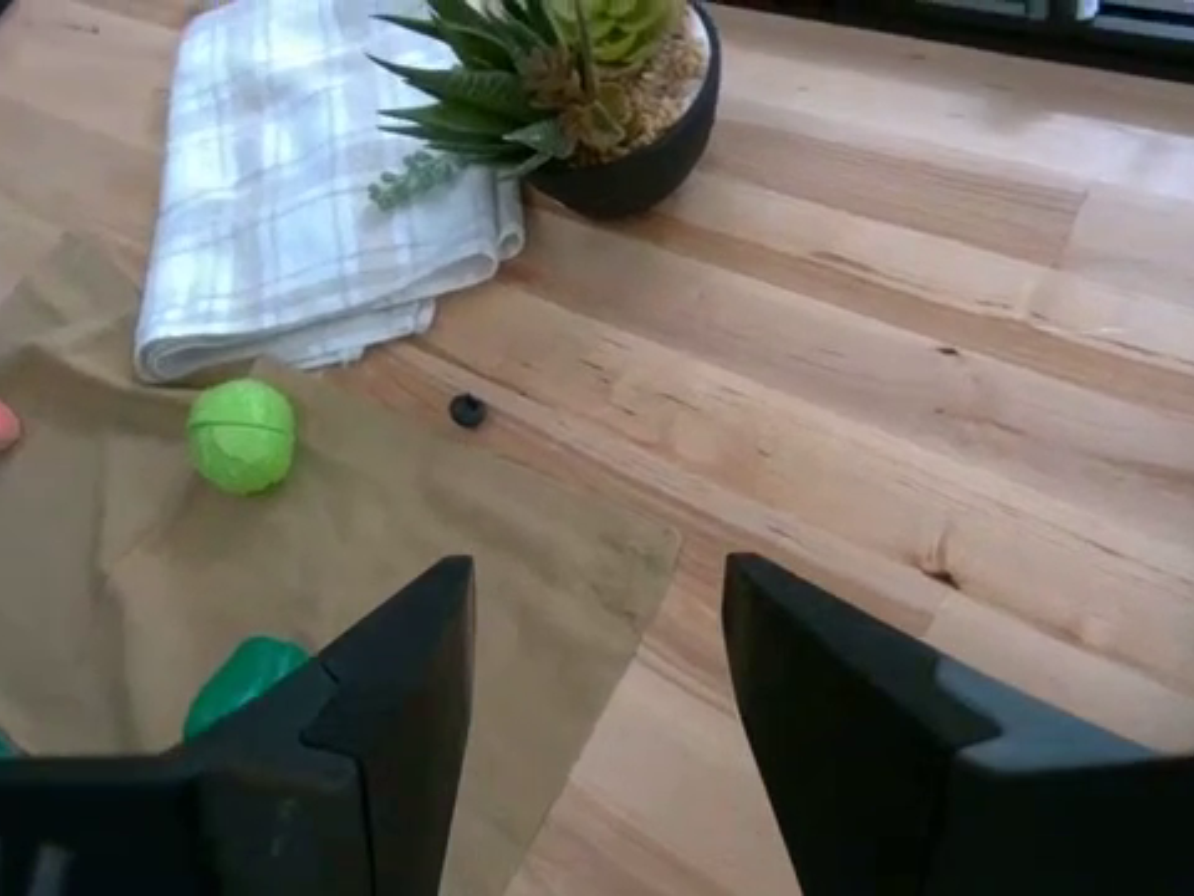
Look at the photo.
How wide is the light green ball located at (245, 414), for grasping purposes? Report lengths in inches. -> 1.8
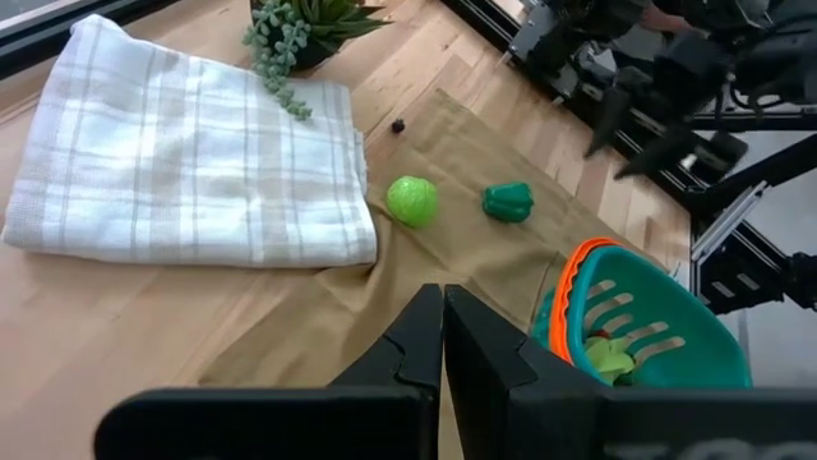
How wide is the green ball located at (412, 192), for grasping purposes? Report lengths in inches. -> 1.9
